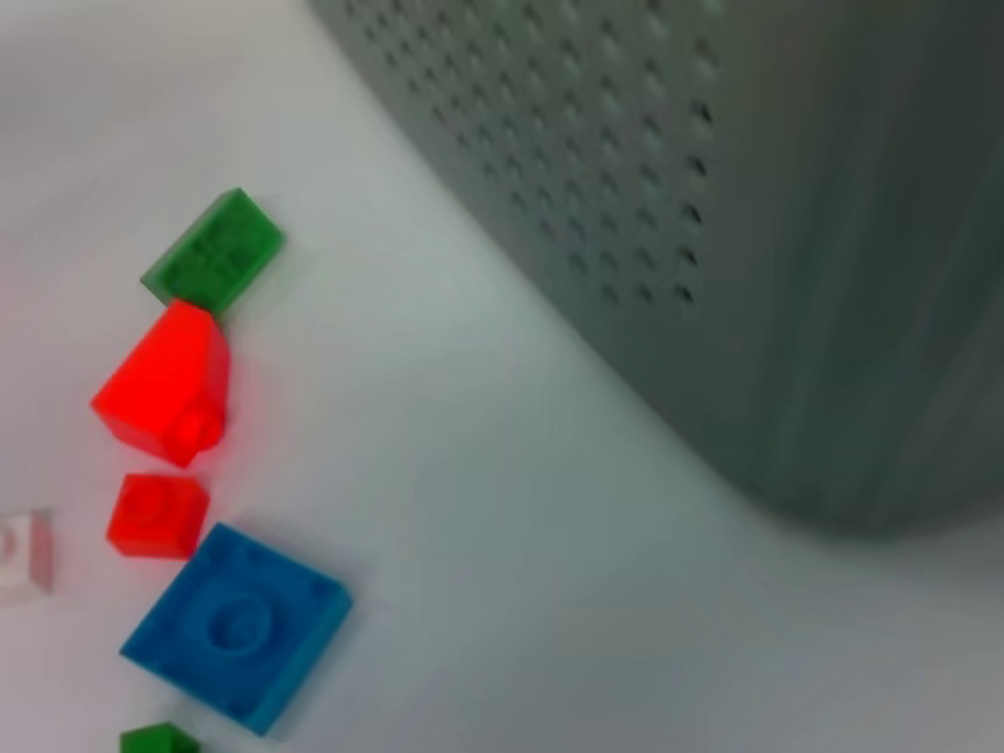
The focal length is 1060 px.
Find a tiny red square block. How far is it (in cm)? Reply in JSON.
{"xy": [158, 516], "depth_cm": 22.3}
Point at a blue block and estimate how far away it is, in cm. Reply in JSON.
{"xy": [236, 632], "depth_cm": 20.8}
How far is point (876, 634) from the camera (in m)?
0.214
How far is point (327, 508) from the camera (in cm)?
23.1
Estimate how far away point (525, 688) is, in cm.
21.0
